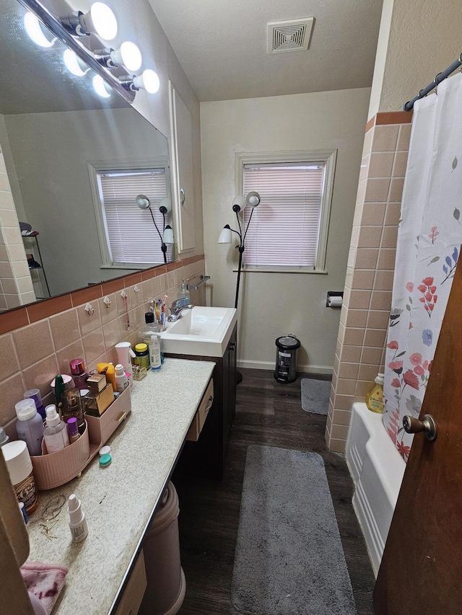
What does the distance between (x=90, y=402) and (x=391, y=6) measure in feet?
6.47

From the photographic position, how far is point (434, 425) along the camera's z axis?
652mm

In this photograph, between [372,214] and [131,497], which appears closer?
[131,497]

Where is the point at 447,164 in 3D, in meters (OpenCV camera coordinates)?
(0.84, -0.55, 0.94)

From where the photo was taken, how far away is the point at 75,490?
61 cm

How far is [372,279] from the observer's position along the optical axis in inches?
52.7

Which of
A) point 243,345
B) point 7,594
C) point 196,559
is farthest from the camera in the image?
point 243,345

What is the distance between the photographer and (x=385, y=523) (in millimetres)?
1049

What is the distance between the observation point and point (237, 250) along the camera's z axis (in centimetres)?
244

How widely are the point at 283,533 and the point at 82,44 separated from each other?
2.22 m

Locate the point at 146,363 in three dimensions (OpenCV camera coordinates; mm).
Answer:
(-392, 262, 1132)

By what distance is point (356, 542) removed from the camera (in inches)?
46.2

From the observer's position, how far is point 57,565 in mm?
454

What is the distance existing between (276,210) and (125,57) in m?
1.55

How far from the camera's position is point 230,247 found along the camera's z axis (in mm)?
2451

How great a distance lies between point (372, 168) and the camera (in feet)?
4.04

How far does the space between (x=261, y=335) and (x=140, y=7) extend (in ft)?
7.90

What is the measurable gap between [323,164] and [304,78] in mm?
613

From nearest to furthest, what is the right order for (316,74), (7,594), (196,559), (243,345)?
(7,594)
(196,559)
(316,74)
(243,345)

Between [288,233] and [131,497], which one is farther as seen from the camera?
[288,233]

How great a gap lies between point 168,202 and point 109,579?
1.64m

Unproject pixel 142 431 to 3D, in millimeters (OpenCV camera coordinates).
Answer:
(-287, 403, 789)

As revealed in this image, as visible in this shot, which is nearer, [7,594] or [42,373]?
[7,594]
